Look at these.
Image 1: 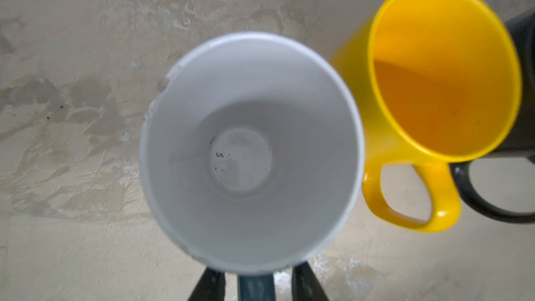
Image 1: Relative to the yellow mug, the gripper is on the left.
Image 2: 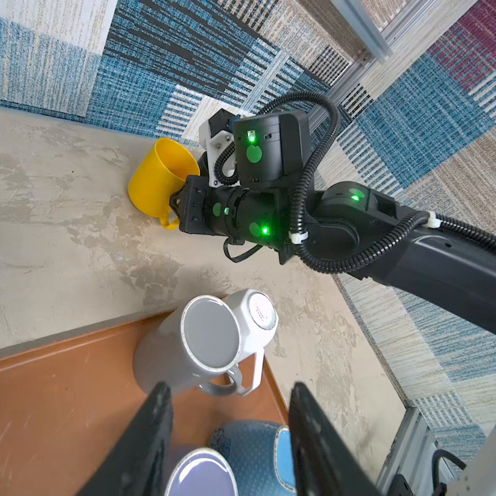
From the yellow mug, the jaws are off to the right as seen in the photo.
